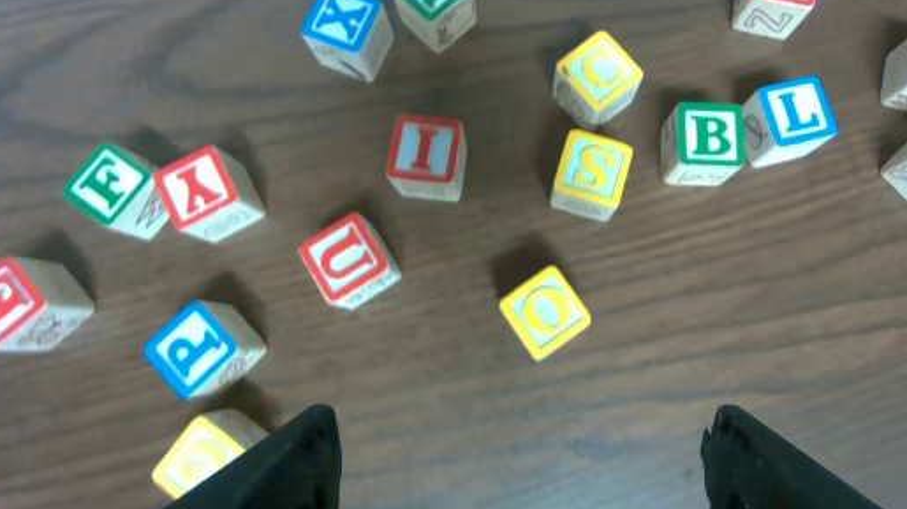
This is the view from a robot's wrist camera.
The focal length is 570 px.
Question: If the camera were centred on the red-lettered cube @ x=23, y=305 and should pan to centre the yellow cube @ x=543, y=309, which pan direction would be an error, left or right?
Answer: left

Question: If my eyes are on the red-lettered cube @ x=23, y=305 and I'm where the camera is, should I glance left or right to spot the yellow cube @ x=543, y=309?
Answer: right

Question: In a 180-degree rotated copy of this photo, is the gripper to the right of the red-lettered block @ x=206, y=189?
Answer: no

